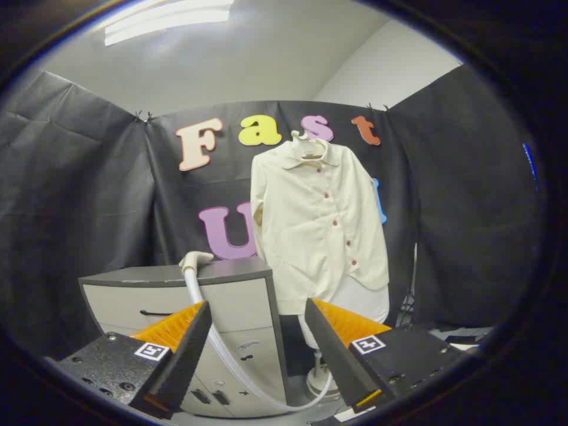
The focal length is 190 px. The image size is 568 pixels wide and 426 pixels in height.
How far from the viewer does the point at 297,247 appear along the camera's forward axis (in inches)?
21.15

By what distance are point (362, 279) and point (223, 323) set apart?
431 millimetres

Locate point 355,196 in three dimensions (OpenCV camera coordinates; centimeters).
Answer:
(23.2, -6.1, 59.7)

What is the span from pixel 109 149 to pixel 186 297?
2.627ft

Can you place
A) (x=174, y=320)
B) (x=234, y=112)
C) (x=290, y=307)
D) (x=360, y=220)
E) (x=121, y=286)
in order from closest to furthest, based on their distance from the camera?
(x=174, y=320) < (x=121, y=286) < (x=290, y=307) < (x=360, y=220) < (x=234, y=112)

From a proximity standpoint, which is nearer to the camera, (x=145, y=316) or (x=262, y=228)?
(x=145, y=316)

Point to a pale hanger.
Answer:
(306, 144)

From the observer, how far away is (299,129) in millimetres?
996

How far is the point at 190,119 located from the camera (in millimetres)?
861

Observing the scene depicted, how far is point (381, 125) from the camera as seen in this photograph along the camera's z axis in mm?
1118

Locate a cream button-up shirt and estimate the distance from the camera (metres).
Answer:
(318, 219), 0.566 metres

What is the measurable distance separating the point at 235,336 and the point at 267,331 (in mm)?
75

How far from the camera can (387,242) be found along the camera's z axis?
0.975 metres

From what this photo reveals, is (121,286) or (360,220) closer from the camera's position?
(121,286)

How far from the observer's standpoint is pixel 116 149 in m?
0.593

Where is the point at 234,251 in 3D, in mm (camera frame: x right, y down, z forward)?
(-229, 208, 869)

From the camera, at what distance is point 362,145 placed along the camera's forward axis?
107.1cm

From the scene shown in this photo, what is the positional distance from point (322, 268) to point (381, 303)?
288mm

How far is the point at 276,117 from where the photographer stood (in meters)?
0.978
